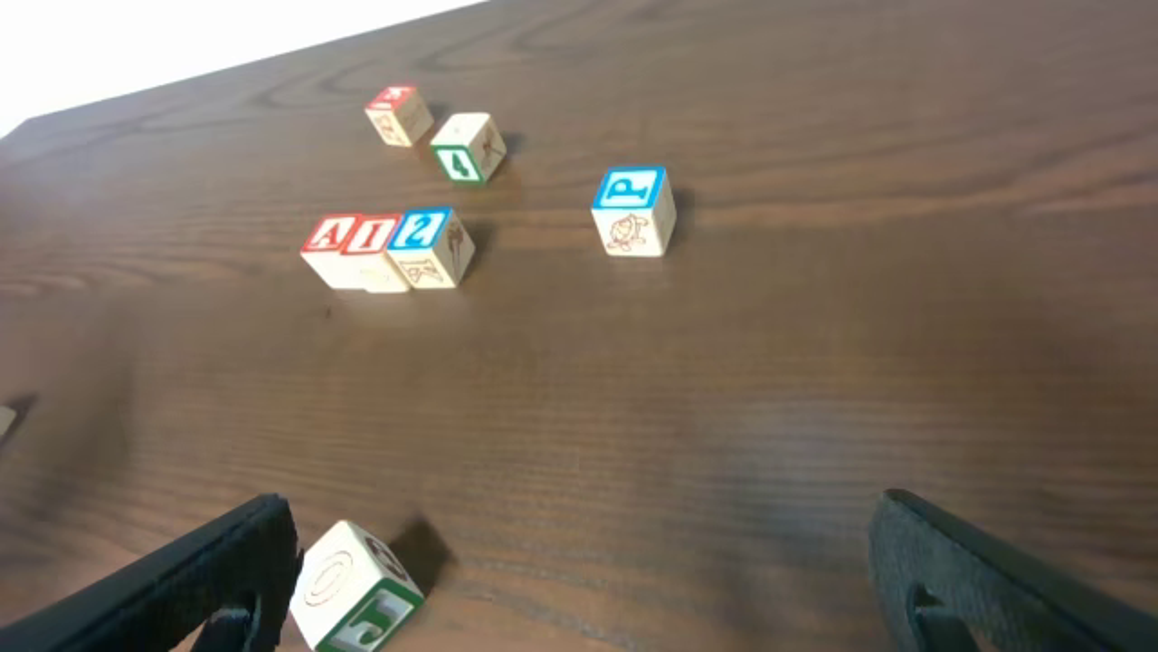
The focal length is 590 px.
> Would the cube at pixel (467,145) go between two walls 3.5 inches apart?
yes
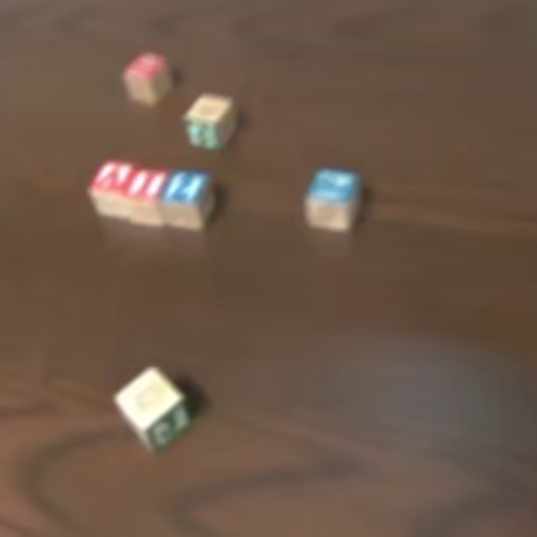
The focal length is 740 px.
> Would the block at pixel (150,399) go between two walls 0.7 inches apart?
no
